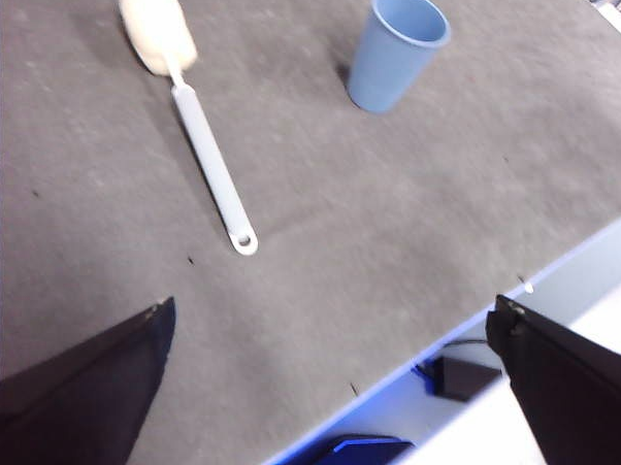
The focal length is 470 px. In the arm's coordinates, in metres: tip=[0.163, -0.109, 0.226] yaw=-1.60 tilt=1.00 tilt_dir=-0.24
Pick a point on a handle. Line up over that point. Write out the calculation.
Handle: at (238, 227)
Going straight down, the gripper lands at: (230, 444)
Error right in the image ≈ -0.015 m
Error up in the image ≈ 0.158 m
Image right, in the arm's axes = (cos(yaw), sin(yaw)) = (cos(-1.60), sin(-1.60)) = (-0.029, -1.000)
Image up, in the arm's axes = (-sin(yaw), cos(yaw)) = (1.000, -0.029)
Move = error right × image right + error up × image up = -0.015 × (-0.029, -1.000) + 0.158 × (1.000, -0.029) = (0.158, 0.010) m
Goal = tip + move = (0.163, -0.109) + (0.158, 0.010) = (0.321, -0.099) m
Distance to move = √(0.158² + 0.010²) = 0.158 m
Already lined up (within 0.02 m)? 0.158 ≥ 0.02, so no
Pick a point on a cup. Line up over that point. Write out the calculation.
Cup: at (415, 19)
Going straight down, the gripper lands at: (230, 444)
Error right in the image ≈ 0.130 m
Error up in the image ≈ 0.395 m
Image right, in the arm's axes = (cos(yaw), sin(yaw)) = (cos(-1.60), sin(-1.60)) = (-0.029, -1.000)
Image up, in the arm's axes = (-sin(yaw), cos(yaw)) = (1.000, -0.029)
Move = error right × image right + error up × image up = 0.130 × (-0.029, -1.000) + 0.395 × (1.000, -0.029) = (0.391, -0.141) m
Goal = tip + move = (0.163, -0.109) + (0.391, -0.141) = (0.554, -0.250) m
Distance to move = √(0.391² + (-0.141)²) = 0.416 m
Already lined up (within 0.02 m)? 0.416 ≥ 0.02, so no
